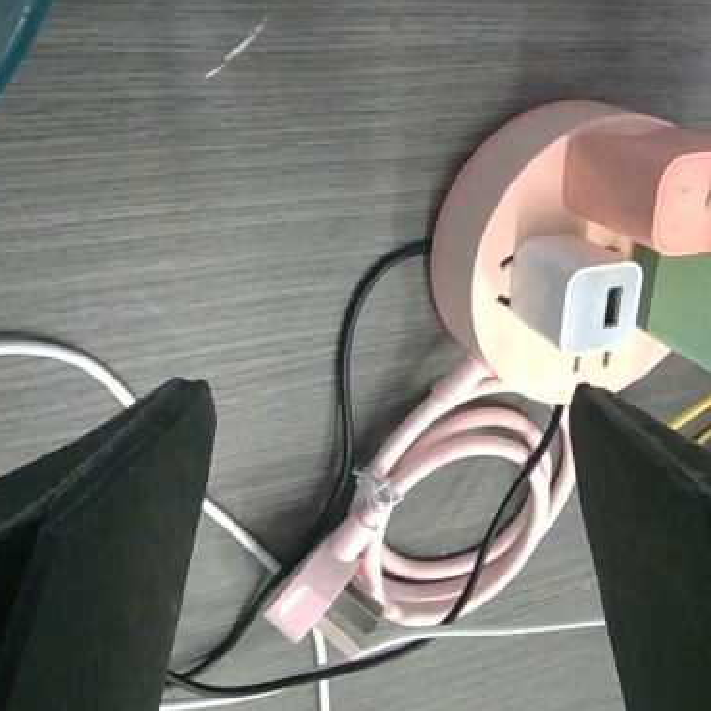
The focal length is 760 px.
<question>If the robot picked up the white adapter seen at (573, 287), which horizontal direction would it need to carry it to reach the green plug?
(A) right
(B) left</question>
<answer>(A)</answer>
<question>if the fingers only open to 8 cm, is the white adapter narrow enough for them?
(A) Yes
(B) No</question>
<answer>(A)</answer>
